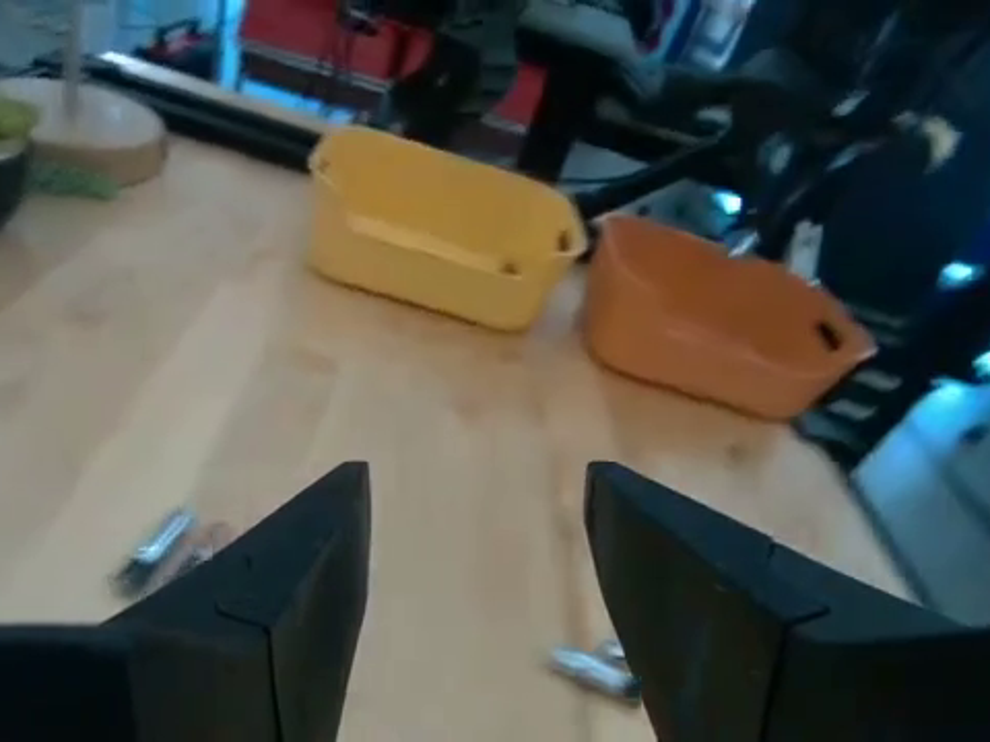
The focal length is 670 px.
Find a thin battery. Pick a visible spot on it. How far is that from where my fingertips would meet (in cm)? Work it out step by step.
Where the fingertips would meet: pixel (478, 494), depth ~ 11.0 cm
Thin battery: pixel (155, 549), depth ~ 27.5 cm
Forward = object depth - fingertip depth = 27.5 - 11.0 = 16.5 cm
Right of the fingertips ~ -11.7 cm
Down from the fingertips ~ 5.2 cm
Straight-line distance = sqrt(forward**2 + right**2 + down**2) = sqrt(16.5**2 + (-11.7)**2 + 5.2**2) = 20.9 cm
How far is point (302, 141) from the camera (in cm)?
68.0
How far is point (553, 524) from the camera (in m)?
0.368
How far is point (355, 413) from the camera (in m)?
0.395
